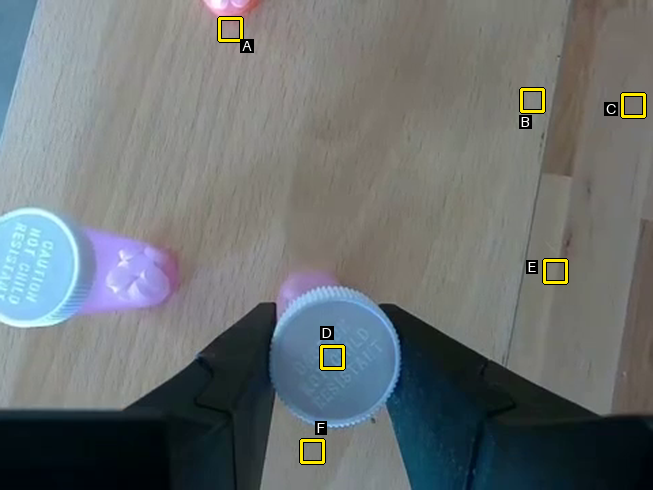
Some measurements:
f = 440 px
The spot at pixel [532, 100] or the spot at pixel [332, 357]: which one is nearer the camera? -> the spot at pixel [332, 357]
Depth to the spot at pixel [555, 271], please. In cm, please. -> 29.0 cm
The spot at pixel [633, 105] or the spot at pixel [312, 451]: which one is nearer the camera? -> the spot at pixel [312, 451]
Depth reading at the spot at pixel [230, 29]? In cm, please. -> 15.8 cm
